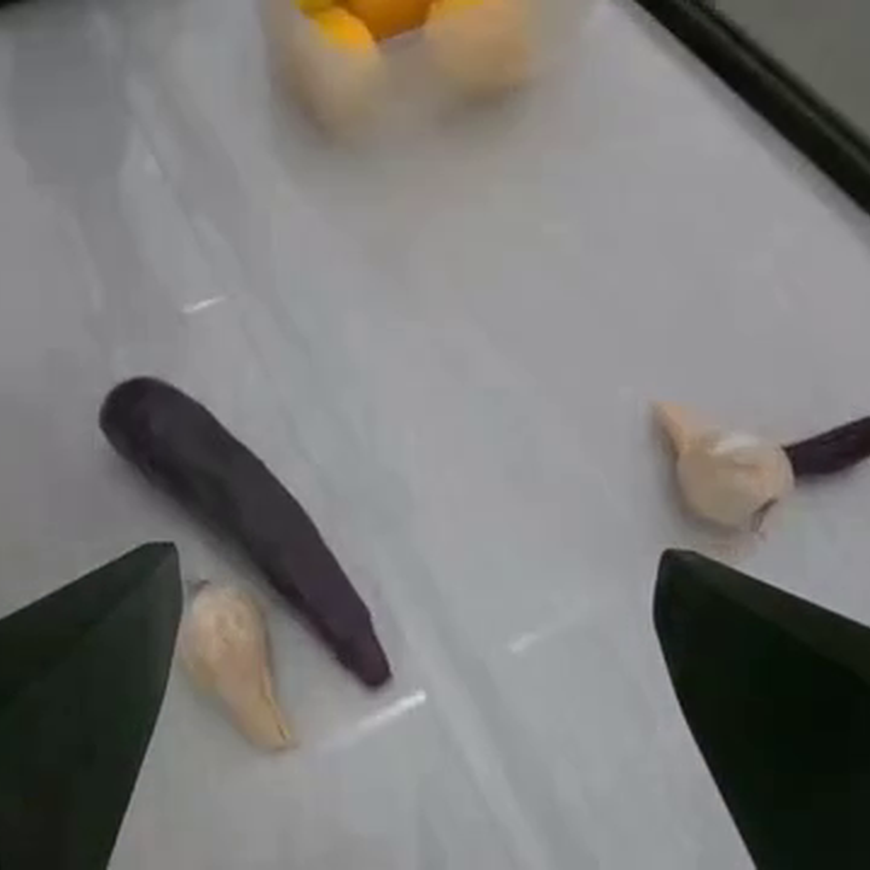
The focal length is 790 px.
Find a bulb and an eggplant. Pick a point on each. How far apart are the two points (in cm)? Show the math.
Bulb: pixel (233, 660), depth ≈ 28.3 cm
Eggplant: pixel (240, 520), depth ≈ 31.0 cm
Offset in the image plane ≈ 4.8 cm
Depth offset = 31.0 − 28.3 = 2.7 cm
Total distance = √(offset in the image plane² + depth offset²) = √(4.8² + 2.7²) = 5.5 cm
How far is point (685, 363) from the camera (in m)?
0.38
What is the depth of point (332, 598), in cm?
30.5
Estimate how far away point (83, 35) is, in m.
0.51
